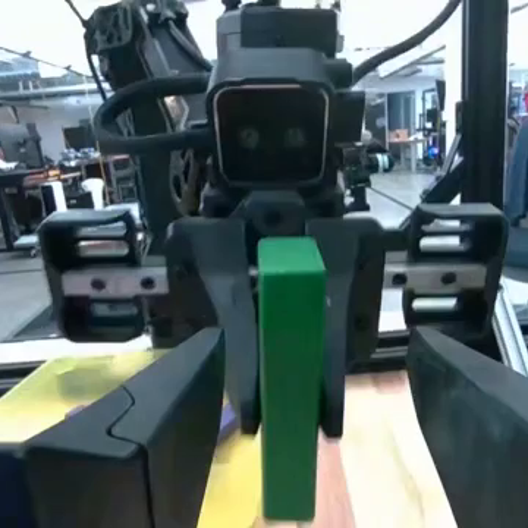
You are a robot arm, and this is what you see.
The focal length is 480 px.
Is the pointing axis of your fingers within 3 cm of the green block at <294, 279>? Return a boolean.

True

